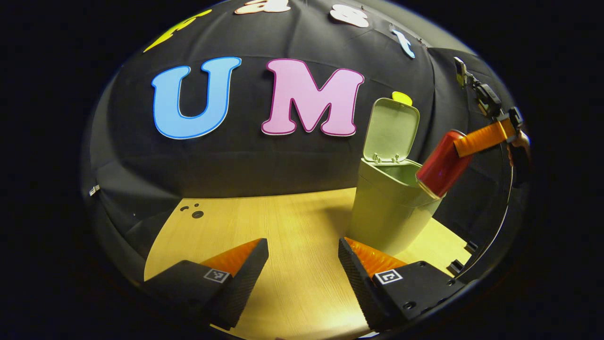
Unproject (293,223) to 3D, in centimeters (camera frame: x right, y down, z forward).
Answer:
(-3.1, 19.7, 50.0)

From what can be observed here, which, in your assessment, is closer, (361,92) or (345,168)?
(361,92)

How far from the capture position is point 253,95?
1.283ft

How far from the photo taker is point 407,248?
0.347 metres

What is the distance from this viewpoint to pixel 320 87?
434 mm

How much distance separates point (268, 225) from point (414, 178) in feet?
1.665

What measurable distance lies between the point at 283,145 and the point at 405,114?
0.418m

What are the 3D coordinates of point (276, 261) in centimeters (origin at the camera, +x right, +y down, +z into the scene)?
(-7.1, 27.0, 34.0)

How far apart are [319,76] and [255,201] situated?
601mm

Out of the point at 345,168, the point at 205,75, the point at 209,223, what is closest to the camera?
the point at 205,75

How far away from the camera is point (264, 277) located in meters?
0.285

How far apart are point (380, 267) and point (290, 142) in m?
0.492

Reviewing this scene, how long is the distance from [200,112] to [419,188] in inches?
23.49

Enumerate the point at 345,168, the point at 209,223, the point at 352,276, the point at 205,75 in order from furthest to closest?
the point at 345,168 > the point at 209,223 > the point at 205,75 > the point at 352,276

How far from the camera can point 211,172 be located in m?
0.495

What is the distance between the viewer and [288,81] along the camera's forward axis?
0.393 meters

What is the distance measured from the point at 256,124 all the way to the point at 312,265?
502 mm

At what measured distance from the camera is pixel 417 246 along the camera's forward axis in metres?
0.347

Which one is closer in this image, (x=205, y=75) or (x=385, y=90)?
(x=205, y=75)

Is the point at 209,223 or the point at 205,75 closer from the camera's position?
the point at 205,75

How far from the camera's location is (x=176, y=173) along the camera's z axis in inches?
17.52

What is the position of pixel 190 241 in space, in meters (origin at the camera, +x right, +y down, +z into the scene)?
(-0.363, 0.250, 0.344)

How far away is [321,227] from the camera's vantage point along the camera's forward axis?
48.4 cm
